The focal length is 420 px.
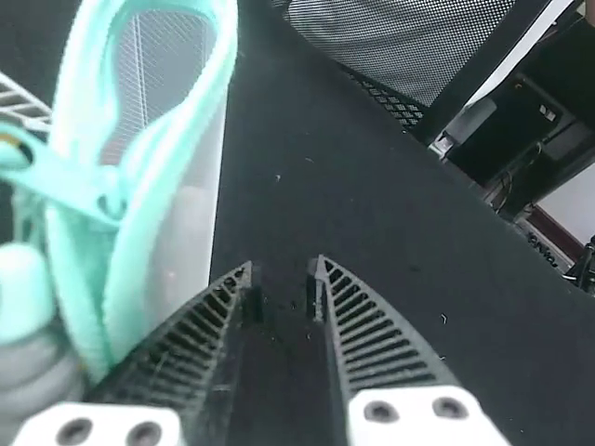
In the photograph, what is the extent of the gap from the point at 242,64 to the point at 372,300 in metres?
0.35

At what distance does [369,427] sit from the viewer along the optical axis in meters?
0.07

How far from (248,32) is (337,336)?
1.354 ft

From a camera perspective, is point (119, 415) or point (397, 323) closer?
point (119, 415)

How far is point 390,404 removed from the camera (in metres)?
0.08

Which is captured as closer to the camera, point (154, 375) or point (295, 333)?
point (154, 375)

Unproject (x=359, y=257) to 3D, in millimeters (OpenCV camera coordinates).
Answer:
(44, 28, 337)

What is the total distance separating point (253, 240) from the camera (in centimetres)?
31.3

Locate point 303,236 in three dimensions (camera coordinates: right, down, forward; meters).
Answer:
(-0.001, 0.010, 0.330)

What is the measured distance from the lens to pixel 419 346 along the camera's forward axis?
9.5 centimetres

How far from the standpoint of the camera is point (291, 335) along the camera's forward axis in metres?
0.28

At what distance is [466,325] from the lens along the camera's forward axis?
1.105ft

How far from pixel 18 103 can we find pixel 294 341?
21.7 centimetres

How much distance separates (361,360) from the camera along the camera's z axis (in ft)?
0.30

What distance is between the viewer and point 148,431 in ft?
0.23

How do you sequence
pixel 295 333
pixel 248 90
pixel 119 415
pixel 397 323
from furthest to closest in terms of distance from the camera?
pixel 248 90, pixel 295 333, pixel 397 323, pixel 119 415

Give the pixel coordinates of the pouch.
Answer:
(159,111)
